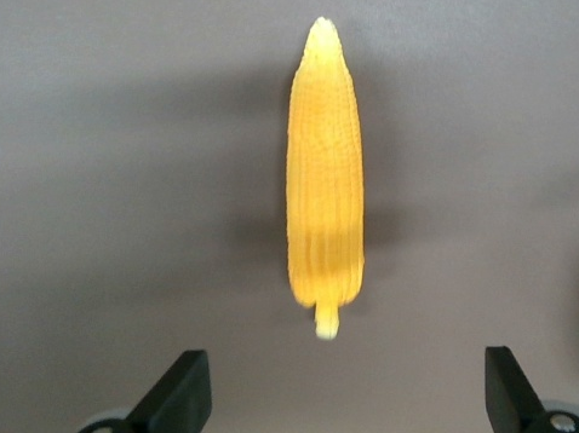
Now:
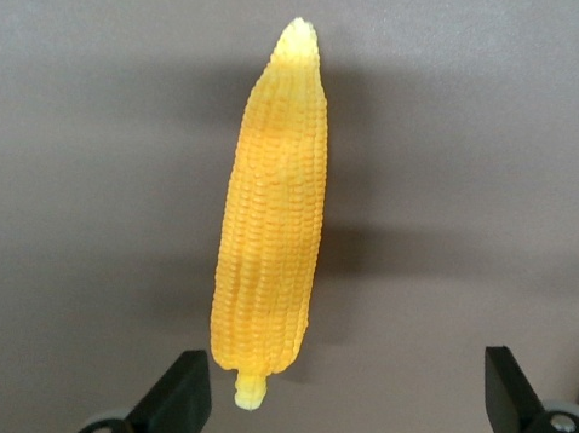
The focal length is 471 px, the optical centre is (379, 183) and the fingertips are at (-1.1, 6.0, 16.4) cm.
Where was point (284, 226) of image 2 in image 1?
[337, 181]
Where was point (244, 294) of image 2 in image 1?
[313, 244]
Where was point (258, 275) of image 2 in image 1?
[322, 226]
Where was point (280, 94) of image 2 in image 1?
[318, 79]
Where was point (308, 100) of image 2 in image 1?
[340, 80]
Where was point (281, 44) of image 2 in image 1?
[311, 39]
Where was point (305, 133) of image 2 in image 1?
[342, 106]
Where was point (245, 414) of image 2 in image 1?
[322, 349]
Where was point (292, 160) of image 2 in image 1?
[336, 128]
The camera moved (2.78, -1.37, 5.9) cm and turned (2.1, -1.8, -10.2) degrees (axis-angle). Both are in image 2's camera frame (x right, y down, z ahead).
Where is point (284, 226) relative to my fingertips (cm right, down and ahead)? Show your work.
Same point in image 1: (337, 181)
Lens distortion: small
Without the rotation = (337, 181) rotated by (-2.1, 1.8, 10.2) degrees = (351, 192)
Parallax in x = 351 − 284 = 67 px
Pixels from centre = 351 − 379 = -28 px
Depth = (focal length × move right − pixels from centre × move ahead) / parallax = (471 × 2.78 − (-28) × 5.9) / 67 = (1309.38 − (-165.2)) / 67 = 1474.58 / 67 = 22.0 cm
Right of the camera = (x − centre x) × depth / focal length = (284 − 379) × 22.0 / 471 = -4.4 cm
Down from the camera = (y − centre y) × depth / focal length = (226 − 183) × 22.0 / 471 = 2.0 cm
Offset = (right, down, depth) − fingertips = (-4.4, 2.0, 22.0) − (-1.1, 6.0, 16.4) = (-3.3, -4.0, 5.6) cm
Is that point where the fingertips would close? no
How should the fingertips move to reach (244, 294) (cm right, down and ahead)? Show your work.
Same point in image 1: (313, 244)
Lens distortion: small
Without the rotation = (313, 244) rotated by (-2.1, 1.8, 10.2) degrees = (316, 250)
Parallax in x = 316 − 244 = 72 px
Pixels from centre = 316 − 379 = -63 px
Depth = (focal length × move right − pixels from centre × move ahead) / parallax = (471 × 2.78 − (-63) × 5.9) / 72 = (1309.38 − (-371.7)) / 72 = 1681.08 / 72 = 23.3 cm
Right of the camera = (x − centre x) × depth / focal length = (244 − 379) × 23.3 / 471 = -6.7 cm
Down from the camera = (y − centre y) × depth / focal length = (294 − 183) × 23.3 / 471 = 5.5 cm
Offset = (right, down, depth) − fingertips = (-6.7, 5.5, 23.3) − (-1.1, 6.0, 16.4) = (-5.6, -0.5, 6.9) cm
Is that point where the fingertips would close? no
